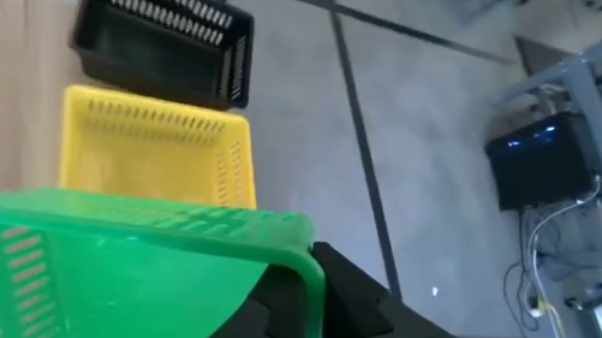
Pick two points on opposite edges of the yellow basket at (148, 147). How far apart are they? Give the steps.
Real size ~ 14.7 cm
Opposite edges: (63, 135), (250, 157)
Size in the image = sqrt((250 - 63)**2 + (157 - 135)**2) = 188 px
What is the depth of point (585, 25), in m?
3.603
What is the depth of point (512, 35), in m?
3.059
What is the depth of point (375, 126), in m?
1.995
